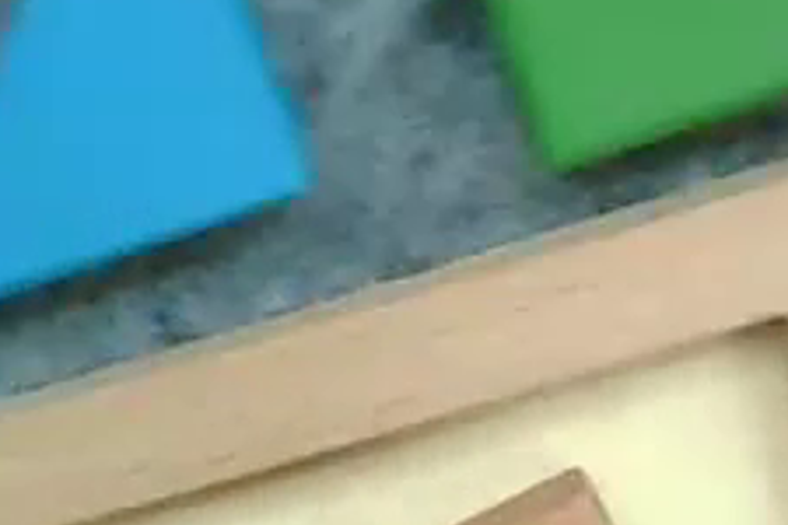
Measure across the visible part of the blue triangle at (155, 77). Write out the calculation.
Actual size ≈ 2.3 cm
Edge pixels: (8, 24), (304, 132)
Size in pixels = sqrt((304 - 8)^2 + (132 - 24)^2) = 315 px
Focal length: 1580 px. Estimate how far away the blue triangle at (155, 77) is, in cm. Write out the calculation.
Distance = focal length * actual size / size in pixels = 1580 * 2.3 / 315 = 11.5 cm
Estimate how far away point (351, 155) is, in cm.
12.6
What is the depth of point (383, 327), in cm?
12.1
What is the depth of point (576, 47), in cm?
11.3
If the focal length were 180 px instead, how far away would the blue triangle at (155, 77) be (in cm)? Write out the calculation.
Distance = focal length * actual size / size in pixels = 180 * 2.3 / 315 = 1.3 cm
